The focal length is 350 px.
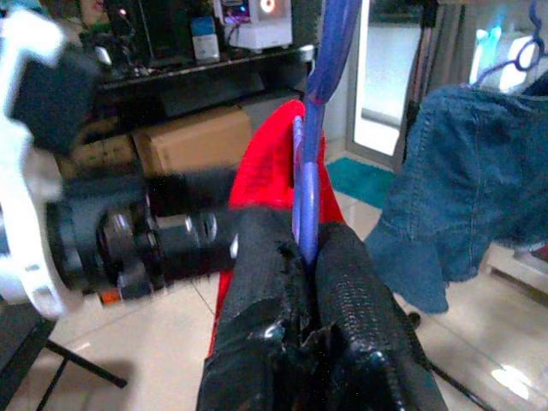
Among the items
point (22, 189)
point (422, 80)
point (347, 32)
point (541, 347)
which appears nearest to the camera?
point (347, 32)

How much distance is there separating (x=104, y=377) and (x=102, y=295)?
953mm

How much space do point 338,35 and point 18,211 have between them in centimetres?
12.1

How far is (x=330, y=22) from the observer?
0.06m

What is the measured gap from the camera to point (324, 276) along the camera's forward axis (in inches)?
2.71

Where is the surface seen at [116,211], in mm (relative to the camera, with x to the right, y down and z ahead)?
(-62, 4, 135)

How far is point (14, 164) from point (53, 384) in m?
1.08

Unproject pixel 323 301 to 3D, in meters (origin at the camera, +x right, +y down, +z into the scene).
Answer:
(0.009, 0.019, 0.064)

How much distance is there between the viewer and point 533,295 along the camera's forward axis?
3.317 ft

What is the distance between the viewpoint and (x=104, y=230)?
132mm

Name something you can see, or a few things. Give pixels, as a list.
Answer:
- thin purple hanger [306, 184]

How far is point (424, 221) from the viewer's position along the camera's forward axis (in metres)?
0.47

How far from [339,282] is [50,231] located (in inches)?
4.50

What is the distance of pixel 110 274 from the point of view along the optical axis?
13.5 centimetres

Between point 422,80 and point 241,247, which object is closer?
point 241,247

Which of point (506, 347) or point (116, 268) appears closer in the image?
point (116, 268)

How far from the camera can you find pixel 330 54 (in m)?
0.07

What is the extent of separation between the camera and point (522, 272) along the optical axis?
1.02 metres
